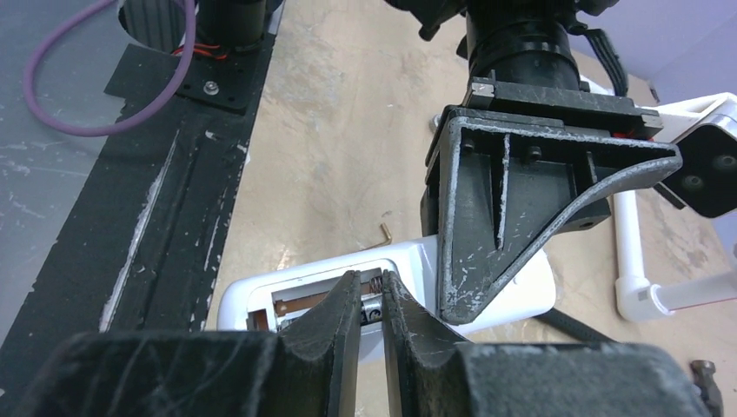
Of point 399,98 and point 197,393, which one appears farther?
point 399,98

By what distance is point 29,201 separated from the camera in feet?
0.88

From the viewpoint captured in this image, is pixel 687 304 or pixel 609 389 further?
pixel 687 304

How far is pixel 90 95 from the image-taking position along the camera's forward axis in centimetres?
31.9

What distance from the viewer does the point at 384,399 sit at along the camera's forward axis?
11.61 inches

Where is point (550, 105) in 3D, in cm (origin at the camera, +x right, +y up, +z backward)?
(7.6, 4.7, -16.2)

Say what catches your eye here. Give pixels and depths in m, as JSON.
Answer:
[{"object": "white remote control", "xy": [513, 291], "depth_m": 0.157}, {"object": "thin hex key", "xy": [385, 232], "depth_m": 0.364}, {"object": "dark battery", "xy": [372, 310], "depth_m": 0.150}]

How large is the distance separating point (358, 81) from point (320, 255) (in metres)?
0.23

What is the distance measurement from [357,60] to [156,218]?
0.974 ft

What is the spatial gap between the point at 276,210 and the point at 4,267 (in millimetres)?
184

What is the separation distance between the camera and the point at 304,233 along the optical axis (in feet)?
1.10

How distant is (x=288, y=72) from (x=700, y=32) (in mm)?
773

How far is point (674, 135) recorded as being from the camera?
0.18 meters

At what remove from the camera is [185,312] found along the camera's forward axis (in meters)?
0.27

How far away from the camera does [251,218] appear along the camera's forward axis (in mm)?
323

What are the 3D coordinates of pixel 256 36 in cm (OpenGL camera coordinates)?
(-12.4, 18.5, -39.2)

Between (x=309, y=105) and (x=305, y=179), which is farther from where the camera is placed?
(x=309, y=105)

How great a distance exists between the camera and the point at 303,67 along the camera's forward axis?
0.43 metres
